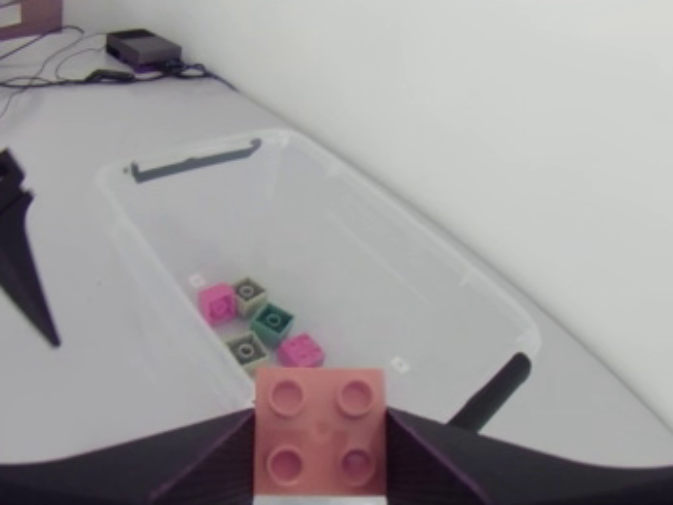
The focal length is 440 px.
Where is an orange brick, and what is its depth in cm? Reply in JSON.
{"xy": [320, 413], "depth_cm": 10.0}
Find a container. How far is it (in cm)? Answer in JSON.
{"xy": [364, 229], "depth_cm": 34.2}
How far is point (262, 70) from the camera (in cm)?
79.4
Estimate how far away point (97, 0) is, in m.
1.19
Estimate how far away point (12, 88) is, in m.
0.71
